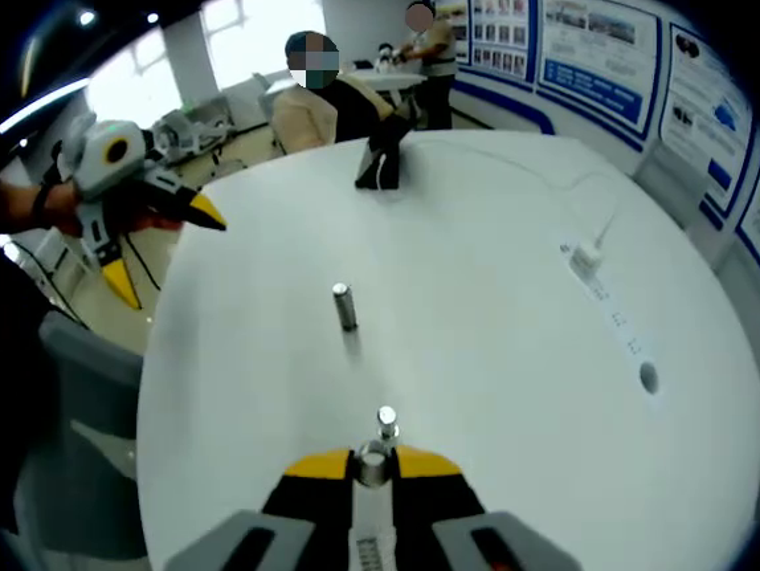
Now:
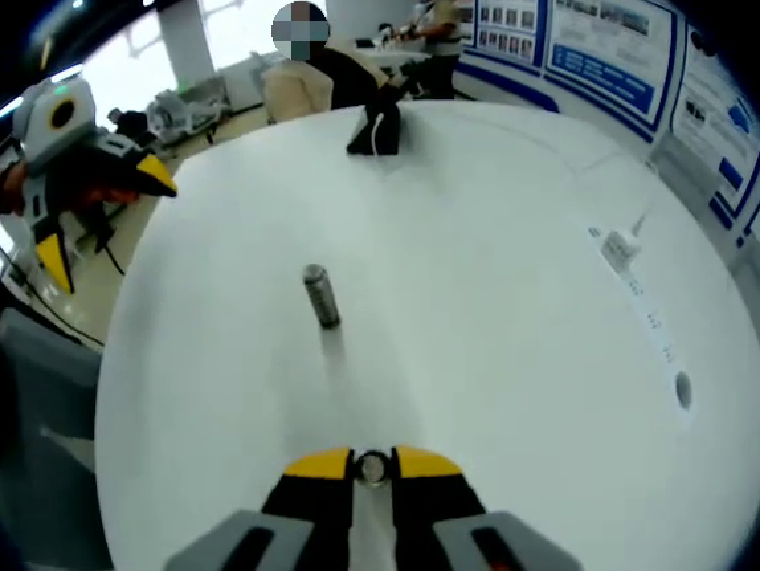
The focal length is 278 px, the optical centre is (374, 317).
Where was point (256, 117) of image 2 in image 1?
[259, 137]
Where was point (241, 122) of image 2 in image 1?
[245, 142]
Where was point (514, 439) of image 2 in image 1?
[492, 412]
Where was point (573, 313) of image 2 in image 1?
[543, 316]
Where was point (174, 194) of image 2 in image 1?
[223, 228]
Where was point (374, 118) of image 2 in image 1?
[378, 158]
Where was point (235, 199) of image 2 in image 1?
[260, 226]
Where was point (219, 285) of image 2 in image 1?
[254, 299]
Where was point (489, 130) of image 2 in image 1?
[479, 159]
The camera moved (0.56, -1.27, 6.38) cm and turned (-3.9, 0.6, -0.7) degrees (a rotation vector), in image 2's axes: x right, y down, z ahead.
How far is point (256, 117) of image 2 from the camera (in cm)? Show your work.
Match in image 1: (259, 137)
Lens distortion: too large to triangulate
Estimated depth ≈ 268.1 cm
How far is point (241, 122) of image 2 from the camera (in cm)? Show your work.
Match in image 1: (245, 142)
Lens distortion: too large to triangulate
Estimated depth ≈ 266.3 cm
